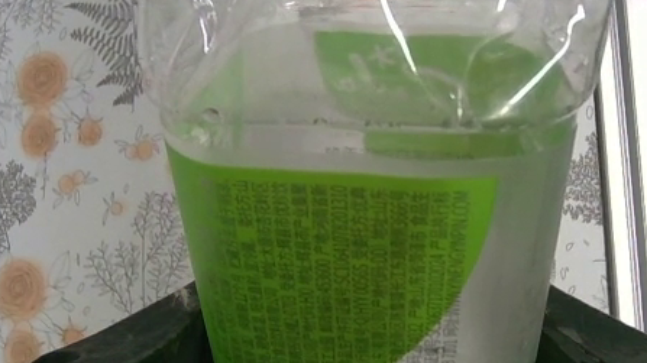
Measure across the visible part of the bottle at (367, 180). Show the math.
True size ≈ 4.9 cm
Edges: (174, 180), (565, 180)
Size in pixels = 565 − 174 = 391 px
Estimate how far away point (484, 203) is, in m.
0.064
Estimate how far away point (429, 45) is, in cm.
6.3
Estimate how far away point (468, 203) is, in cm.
6.4
